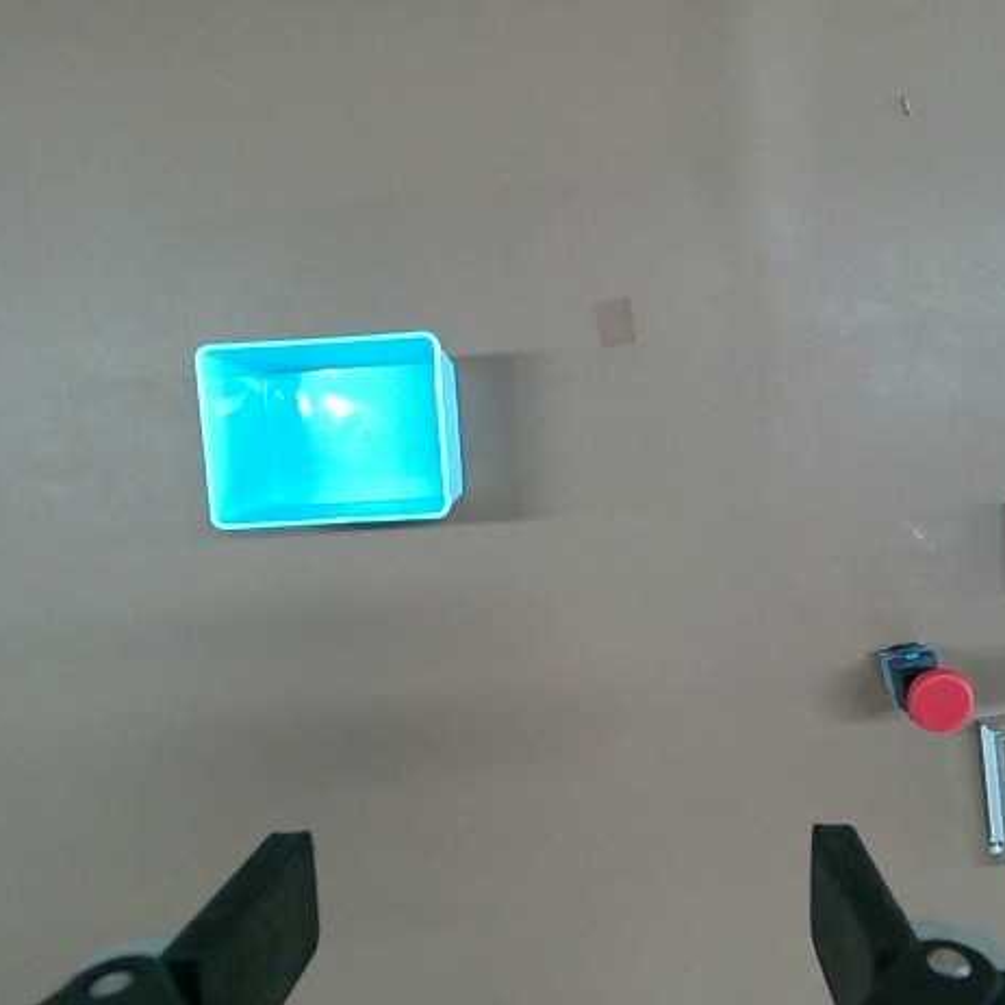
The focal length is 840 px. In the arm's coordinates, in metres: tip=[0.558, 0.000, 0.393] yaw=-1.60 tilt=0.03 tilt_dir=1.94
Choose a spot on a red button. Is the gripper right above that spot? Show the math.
Red button: at (940, 693)
Where the gripper would land: (625, 562)
Gap right in the image ≈ 0.186 m
Gap up in the image ≈ -0.070 m
Image right, in the arm's axes = (cos(yaw), sin(yaw)) = (cos(-1.60), sin(-1.60)) = (-0.029, -1.000)
Image up, in the arm's axes = (-sin(yaw), cos(yaw)) = (1.000, -0.029)
Move = gap right * image right + gap up * image up = 0.186 * (-0.029, -1.000) + (-0.070) * (1.000, -0.029) = (-0.075, -0.184) m
New position = tip + move = (0.558, 0.000) + (-0.075, -0.184) = (0.483, -0.184) m
Length of the move = sqrt((-0.075)^2 + (-0.184)^2) = 0.199 m
Lined up (within 0.02 m)? 0.199 >= 0.02, so no
